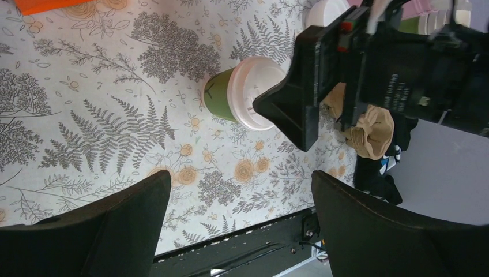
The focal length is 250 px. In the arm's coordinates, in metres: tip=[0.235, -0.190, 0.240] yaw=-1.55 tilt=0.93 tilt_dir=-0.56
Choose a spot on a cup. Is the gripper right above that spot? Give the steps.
Cup: pixel (233, 88)
Going straight down, the gripper lands at: (143, 135)
Offset right in the image ≈ 0.071 m
Offset up in the image ≈ 0.060 m
Image right, in the arm's axes = (cos(yaw), sin(yaw)) = (cos(-1.55), sin(-1.55)) = (0.021, -1.000)
Image up, in the arm's axes = (-sin(yaw), cos(yaw)) = (1.000, 0.021)
Move = offset right × image right + offset up × image up = 0.071 × (0.021, -1.000) + 0.060 × (1.000, 0.021) = (0.061, -0.070) m
Goal = tip + move = (0.235, -0.190) + (0.061, -0.070) = (0.296, -0.260) m
Distance to move = √(0.061² + (-0.070)²) = 0.093 m
Lined up (within 0.02 m)? 0.093 ≥ 0.02, so no
